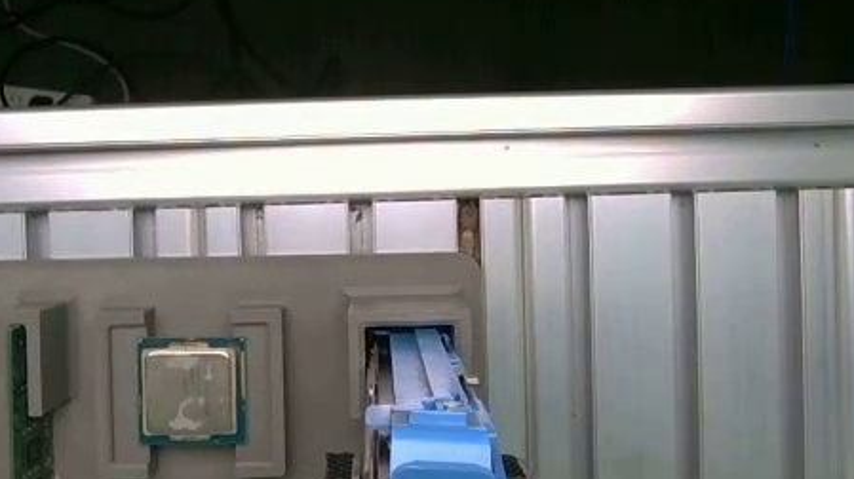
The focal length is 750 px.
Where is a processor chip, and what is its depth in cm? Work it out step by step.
Position in the image: (191, 381)
Endpoints: (192, 341), (192, 443)
Size in pixels = 443 - 341 = 102 px
Actual size ~ 3.6 cm
Depth = focal length * actual size / size in pixels = 750 * 3.6 / 102 = 26.5 cm
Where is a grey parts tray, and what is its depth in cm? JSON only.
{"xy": [301, 310], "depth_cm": 27.0}
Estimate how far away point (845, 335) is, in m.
0.28
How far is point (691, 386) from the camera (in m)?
0.28
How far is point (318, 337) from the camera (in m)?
0.27
